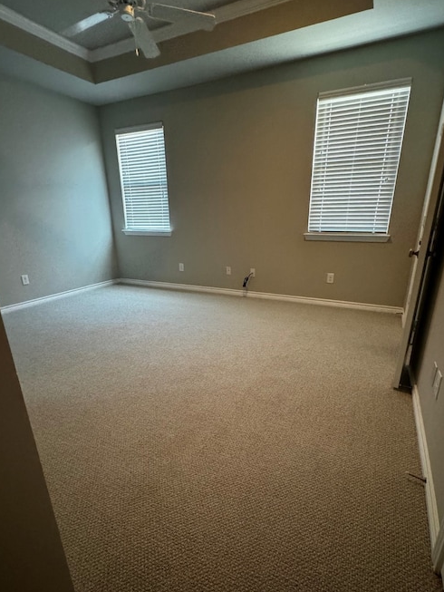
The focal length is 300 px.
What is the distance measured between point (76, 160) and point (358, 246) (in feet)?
13.3

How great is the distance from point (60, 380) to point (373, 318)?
124 inches

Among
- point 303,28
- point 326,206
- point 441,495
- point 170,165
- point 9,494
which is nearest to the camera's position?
point 9,494

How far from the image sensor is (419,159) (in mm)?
3179

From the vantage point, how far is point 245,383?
2.13 m

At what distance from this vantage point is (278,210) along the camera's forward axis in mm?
3905

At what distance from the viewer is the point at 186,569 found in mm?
977

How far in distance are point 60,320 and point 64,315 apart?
0.20 meters

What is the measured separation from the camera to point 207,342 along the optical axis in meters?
2.86

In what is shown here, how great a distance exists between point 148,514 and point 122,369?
1.33m

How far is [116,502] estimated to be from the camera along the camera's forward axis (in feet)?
4.07

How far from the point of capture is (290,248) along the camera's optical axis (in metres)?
3.94

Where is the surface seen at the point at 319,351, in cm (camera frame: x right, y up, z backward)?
(86, -50, -262)

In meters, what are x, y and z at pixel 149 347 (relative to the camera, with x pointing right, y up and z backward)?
(-0.67, -0.50, -2.77)

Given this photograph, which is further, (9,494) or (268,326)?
(268,326)

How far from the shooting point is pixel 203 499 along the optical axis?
1.25 m

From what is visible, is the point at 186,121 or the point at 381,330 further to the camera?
the point at 186,121

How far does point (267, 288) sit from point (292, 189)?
4.16 feet

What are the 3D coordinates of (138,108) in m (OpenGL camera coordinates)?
(-1.19, 2.60, -4.52)

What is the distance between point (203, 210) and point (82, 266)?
2.10 metres

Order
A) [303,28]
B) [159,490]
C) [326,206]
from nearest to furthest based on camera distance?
[159,490]
[303,28]
[326,206]

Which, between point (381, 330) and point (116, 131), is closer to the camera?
point (381, 330)

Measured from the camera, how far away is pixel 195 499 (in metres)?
1.24
